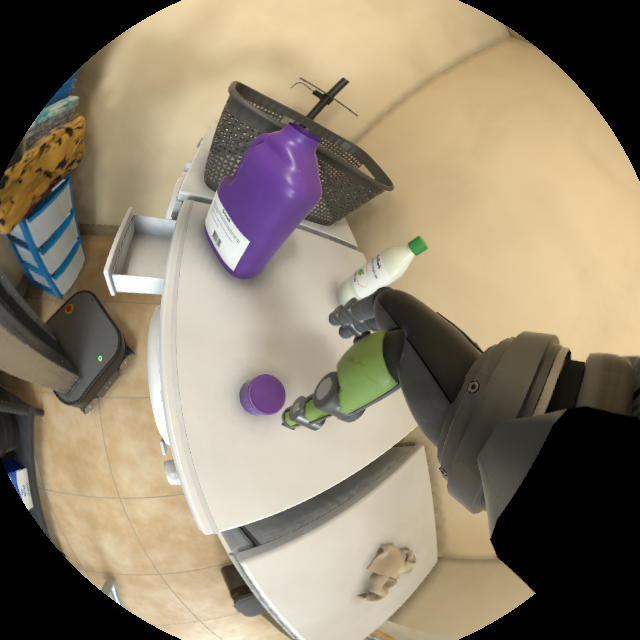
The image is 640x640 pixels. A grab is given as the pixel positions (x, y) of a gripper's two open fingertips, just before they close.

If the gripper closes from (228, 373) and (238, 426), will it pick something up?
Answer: No

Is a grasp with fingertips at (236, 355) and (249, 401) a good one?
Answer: No

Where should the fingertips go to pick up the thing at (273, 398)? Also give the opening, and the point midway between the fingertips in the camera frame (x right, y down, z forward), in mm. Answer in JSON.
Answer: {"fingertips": [[252, 371], [265, 421]], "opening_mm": 76, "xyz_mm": [-88, 111, 283]}

